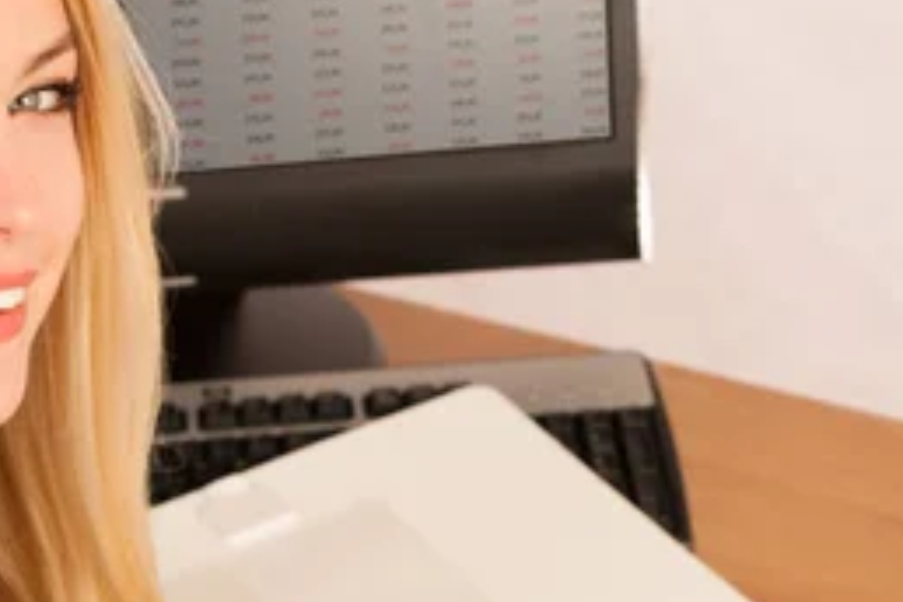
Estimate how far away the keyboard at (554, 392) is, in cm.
144.1
